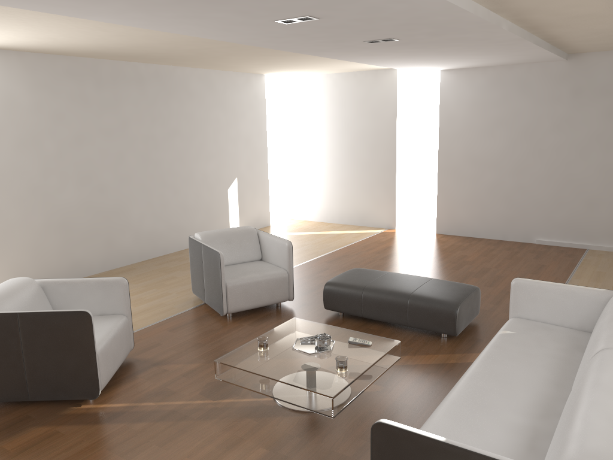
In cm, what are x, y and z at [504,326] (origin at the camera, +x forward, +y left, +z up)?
(368, -138, -67)

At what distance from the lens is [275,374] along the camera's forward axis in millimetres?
3214

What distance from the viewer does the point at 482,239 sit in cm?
796

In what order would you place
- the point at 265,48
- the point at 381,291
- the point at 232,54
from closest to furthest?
the point at 381,291
the point at 265,48
the point at 232,54

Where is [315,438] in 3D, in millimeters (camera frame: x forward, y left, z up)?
(3073, -50, -1204)

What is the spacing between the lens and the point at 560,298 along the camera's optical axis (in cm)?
365

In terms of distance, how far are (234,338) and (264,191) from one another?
496 cm

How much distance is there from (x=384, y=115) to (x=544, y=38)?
10.8 feet

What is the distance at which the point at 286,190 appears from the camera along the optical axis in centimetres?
1000

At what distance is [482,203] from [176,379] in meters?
5.68

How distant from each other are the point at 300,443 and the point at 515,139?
19.7 feet

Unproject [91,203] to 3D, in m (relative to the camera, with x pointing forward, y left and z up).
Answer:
(6.46, 2.62, 0.32)

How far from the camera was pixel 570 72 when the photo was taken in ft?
23.0

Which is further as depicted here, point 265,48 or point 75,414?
point 265,48

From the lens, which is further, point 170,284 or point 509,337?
point 170,284

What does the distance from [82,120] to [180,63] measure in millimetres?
1564

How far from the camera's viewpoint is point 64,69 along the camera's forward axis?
237 inches

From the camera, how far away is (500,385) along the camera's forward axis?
2858 mm

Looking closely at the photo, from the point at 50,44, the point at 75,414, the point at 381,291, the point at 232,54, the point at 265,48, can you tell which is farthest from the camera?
the point at 232,54

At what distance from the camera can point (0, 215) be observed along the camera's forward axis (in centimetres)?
558

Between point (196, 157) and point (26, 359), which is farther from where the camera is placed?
point (196, 157)

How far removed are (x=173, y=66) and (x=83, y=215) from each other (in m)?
2.44

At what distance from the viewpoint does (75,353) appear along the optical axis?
134 inches
